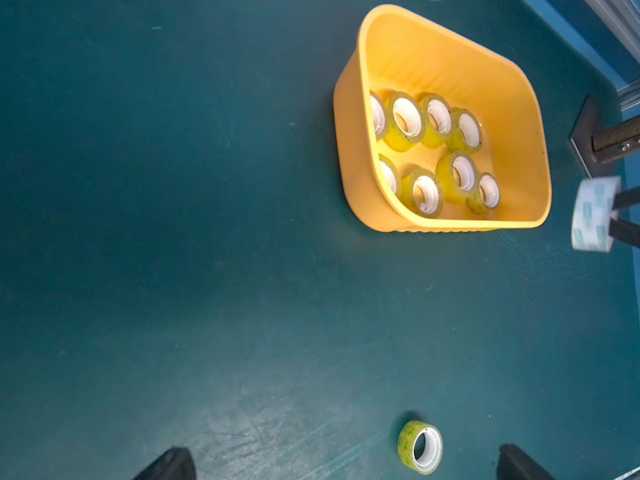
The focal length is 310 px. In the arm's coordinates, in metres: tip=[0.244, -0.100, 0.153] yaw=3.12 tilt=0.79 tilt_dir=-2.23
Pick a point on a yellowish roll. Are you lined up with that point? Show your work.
Yellowish roll: at (456, 169)
Going straight down, the gripper lands at: (241, 374)
Gap right in the image ≈ 0.217 m
Gap up in the image ≈ 0.187 m
Image right, in the arm's axes = (cos(yaw), sin(yaw)) = (cos(3.12), sin(3.12)) = (-1.000, 0.022)
Image up, in the arm's axes = (-sin(yaw), cos(yaw)) = (-0.022, -1.000)
Move = gap right × image right + gap up × image up = 0.217 × (-1.000, 0.022) + 0.187 × (-0.022, -1.000) = (-0.221, -0.182) m
New position = tip + move = (0.244, -0.100) + (-0.221, -0.182) = (0.023, -0.282) m
Distance to move = √((-0.221)² + (-0.182)²) = 0.286 m
Lined up (within 0.02 m)? 0.286 ≥ 0.02, so no
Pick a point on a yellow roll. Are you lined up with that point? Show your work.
Yellow roll: at (465, 141)
Going straight down, the gripper lands at: (241, 374)
Gap right in the image ≈ 0.230 m
Gap up in the image ≈ 0.220 m
Image right, in the arm's axes = (cos(yaw), sin(yaw)) = (cos(3.12), sin(3.12)) = (-1.000, 0.022)
Image up, in the arm's axes = (-sin(yaw), cos(yaw)) = (-0.022, -1.000)
Move = gap right × image right + gap up × image up = 0.230 × (-1.000, 0.022) + 0.220 × (-0.022, -1.000) = (-0.235, -0.215) m
New position = tip + move = (0.244, -0.100) + (-0.235, -0.215) = (0.009, -0.315) m
Distance to move = √((-0.235)² + (-0.215)²) = 0.319 m
Lined up (within 0.02 m)? 0.319 ≥ 0.02, so no
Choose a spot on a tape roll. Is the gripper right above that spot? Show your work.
Tape roll: at (422, 464)
Going straight down, the gripper lands at: (241, 374)
Gap right in the image ≈ 0.157 m
Gap up in the image ≈ -0.084 m
Image right, in the arm's axes = (cos(yaw), sin(yaw)) = (cos(3.12), sin(3.12)) = (-1.000, 0.022)
Image up, in the arm's axes = (-sin(yaw), cos(yaw)) = (-0.022, -1.000)
Move = gap right × image right + gap up × image up = 0.157 × (-1.000, 0.022) + (-0.084) × (-0.022, -1.000) = (-0.155, 0.087) m
New position = tip + move = (0.244, -0.100) + (-0.155, 0.087) = (0.089, -0.013) m
Distance to move = √((-0.155)² + 0.087²) = 0.178 m
Lined up (within 0.02 m)? 0.178 ≥ 0.02, so no
